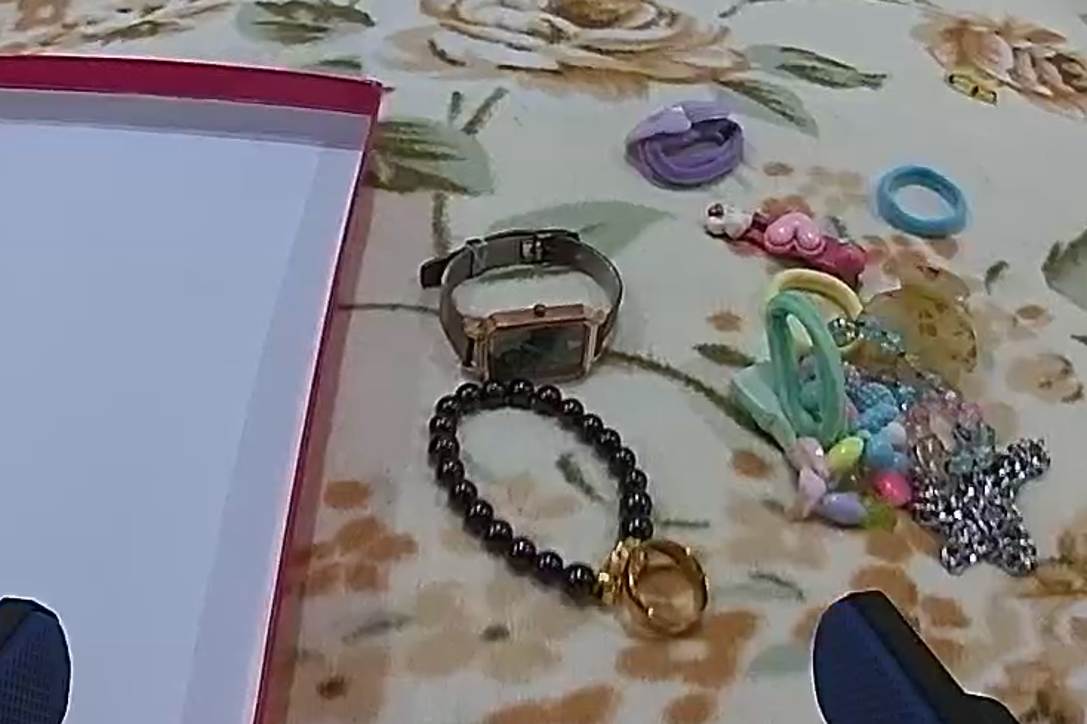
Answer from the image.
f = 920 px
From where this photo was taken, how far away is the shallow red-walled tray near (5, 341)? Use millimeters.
255 mm.
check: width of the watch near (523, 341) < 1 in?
No.
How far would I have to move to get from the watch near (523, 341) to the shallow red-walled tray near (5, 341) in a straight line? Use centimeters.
15.6 cm.
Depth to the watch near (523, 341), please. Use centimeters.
26.1 cm.
